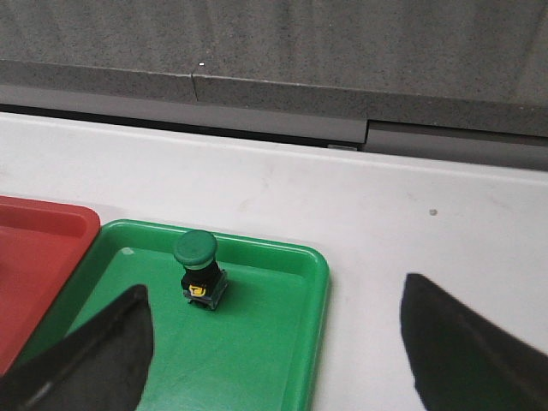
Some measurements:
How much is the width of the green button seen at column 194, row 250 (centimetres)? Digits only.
3.6

